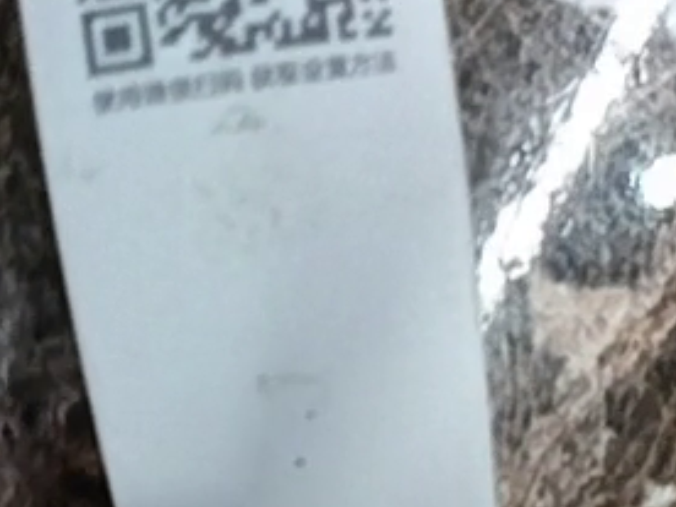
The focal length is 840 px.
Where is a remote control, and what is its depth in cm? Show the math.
Location: (251, 265)
Opposite edges: (69, 298), (470, 244)
Span in pixels = sqrt((470 - 69)^2 + (298 - 244)^2) = 405 px
Real span: about 3.4 cm
Distance = focal length * real span / span in pixels = 840 * 3.4 / 405 = 7.1 cm
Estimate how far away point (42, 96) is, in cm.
6.4
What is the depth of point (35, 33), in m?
0.06
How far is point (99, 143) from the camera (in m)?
0.07
